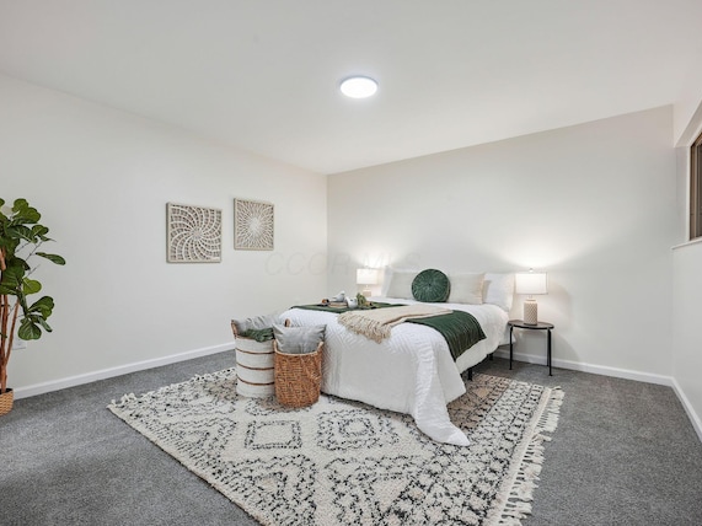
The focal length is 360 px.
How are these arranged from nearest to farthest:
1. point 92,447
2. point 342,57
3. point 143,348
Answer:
point 92,447 < point 342,57 < point 143,348

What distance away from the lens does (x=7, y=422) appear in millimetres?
2341

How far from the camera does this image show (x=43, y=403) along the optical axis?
2.64m

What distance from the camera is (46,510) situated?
1.53 metres

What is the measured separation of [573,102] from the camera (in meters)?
3.14

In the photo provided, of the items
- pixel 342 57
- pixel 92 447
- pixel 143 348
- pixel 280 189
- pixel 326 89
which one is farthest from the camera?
pixel 280 189

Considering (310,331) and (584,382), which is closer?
(310,331)

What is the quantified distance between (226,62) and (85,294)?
231cm

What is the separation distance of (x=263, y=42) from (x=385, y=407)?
2.54m

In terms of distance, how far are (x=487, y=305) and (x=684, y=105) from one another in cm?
223

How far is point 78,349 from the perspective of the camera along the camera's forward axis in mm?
3046

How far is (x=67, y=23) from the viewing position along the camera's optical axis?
82.3 inches

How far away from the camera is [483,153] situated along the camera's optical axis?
4231 millimetres

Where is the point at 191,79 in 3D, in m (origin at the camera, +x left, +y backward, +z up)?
(1.24, -2.73, 1.42)

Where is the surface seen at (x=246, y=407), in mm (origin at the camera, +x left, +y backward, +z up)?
(754, -2547, -1037)

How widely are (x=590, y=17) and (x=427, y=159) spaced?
264 centimetres

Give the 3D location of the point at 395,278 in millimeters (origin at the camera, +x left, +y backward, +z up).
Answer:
(-541, -4430, -189)

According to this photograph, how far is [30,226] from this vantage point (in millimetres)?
2688

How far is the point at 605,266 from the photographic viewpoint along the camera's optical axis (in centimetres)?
348

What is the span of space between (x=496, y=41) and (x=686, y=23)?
104 cm

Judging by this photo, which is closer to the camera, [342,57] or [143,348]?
[342,57]

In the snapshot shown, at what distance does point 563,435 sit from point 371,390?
1.21m

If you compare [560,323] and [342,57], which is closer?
[342,57]
